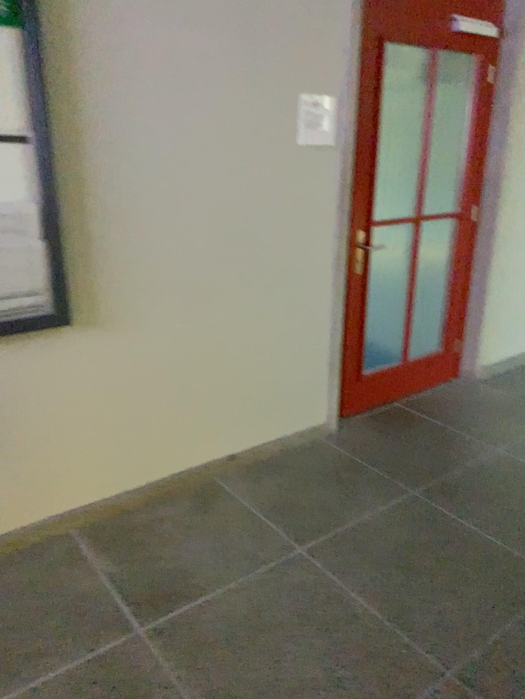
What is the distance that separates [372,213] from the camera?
158 inches

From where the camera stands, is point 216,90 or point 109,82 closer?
point 109,82

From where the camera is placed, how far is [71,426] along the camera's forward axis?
2.29 meters

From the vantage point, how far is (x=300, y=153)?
2.62 m

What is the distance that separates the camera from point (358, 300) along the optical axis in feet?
10.5

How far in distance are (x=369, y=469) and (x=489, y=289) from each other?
1.57m

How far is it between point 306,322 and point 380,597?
4.51ft

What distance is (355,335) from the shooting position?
327 centimetres

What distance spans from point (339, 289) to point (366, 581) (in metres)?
1.54

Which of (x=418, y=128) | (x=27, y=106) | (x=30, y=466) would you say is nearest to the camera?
(x=27, y=106)

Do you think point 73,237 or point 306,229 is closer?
point 73,237

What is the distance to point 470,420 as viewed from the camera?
332cm

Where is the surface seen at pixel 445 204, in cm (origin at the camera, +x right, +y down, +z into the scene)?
(121, -90, 380)

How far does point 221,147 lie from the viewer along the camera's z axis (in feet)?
7.77

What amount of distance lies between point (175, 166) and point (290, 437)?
59.7 inches

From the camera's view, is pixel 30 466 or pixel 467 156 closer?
pixel 30 466

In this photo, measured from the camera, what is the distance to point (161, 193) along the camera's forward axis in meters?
2.26

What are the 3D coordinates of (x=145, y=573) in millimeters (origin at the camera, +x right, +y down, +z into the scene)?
(-423, 843, 2104)

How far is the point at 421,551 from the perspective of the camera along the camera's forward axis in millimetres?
2246

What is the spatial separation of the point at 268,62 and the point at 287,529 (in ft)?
6.32

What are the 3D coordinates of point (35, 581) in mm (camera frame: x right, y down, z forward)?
(-801, 851, 2053)

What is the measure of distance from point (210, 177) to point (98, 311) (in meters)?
0.71

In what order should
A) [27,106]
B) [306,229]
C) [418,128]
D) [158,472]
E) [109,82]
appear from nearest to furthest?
1. [27,106]
2. [109,82]
3. [158,472]
4. [306,229]
5. [418,128]
